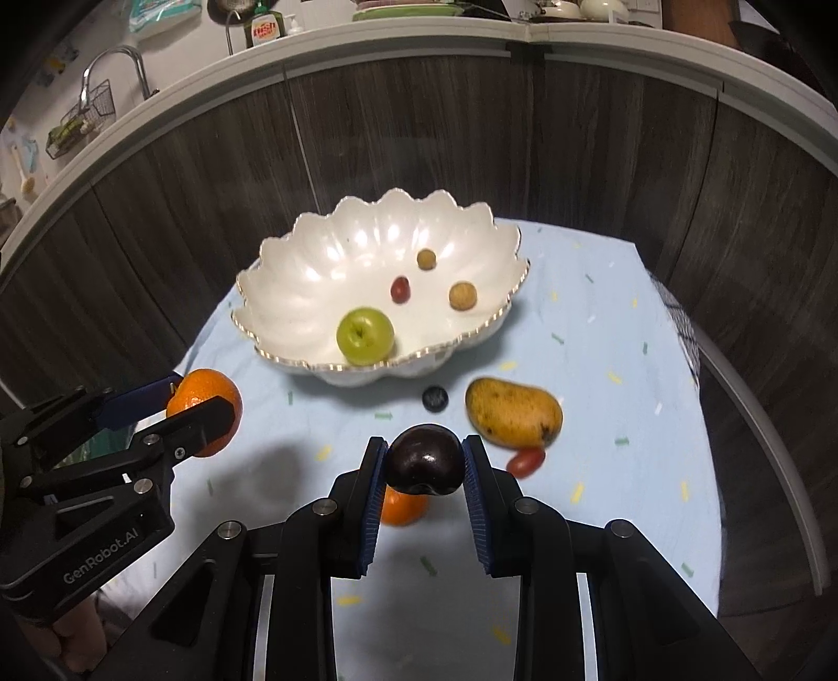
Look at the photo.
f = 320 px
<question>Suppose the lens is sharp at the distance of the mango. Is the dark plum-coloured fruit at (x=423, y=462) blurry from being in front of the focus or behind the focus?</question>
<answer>In front of the focus</answer>
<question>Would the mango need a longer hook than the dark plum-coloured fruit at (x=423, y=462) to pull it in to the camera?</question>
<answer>Yes</answer>
